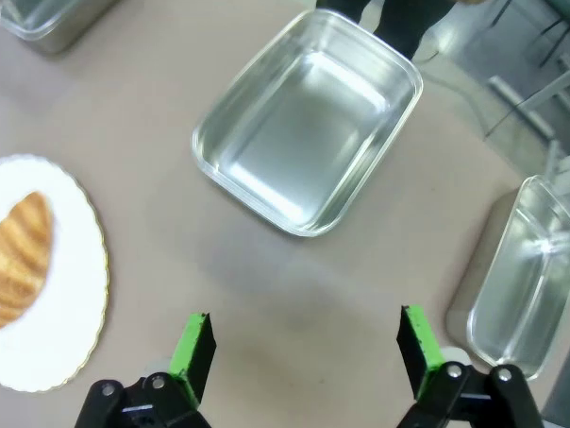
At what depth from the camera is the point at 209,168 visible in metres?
0.236

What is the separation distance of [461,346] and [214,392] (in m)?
0.231

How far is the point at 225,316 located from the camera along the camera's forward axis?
27.2cm

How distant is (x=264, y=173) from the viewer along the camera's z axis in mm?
296

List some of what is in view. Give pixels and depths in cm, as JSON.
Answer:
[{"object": "corner tray", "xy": [43, 16], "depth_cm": 29.9}]

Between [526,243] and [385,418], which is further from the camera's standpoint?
[526,243]

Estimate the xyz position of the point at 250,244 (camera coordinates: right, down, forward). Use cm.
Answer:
(-2.9, 2.5, 28.6)

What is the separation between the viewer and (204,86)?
30.5 centimetres

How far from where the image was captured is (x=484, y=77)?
1.460m

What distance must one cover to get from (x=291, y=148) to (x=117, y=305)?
207 mm

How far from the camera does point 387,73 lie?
0.290 metres

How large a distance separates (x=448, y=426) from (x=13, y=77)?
61.8 cm

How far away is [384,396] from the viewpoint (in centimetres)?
27.4

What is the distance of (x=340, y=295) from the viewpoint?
287 mm

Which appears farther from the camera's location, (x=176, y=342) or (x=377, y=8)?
(x=377, y=8)

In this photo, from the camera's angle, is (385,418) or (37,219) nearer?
(37,219)

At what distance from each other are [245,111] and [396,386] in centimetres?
28.8

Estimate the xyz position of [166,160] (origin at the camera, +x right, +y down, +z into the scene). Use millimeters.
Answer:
(-106, -48, 289)
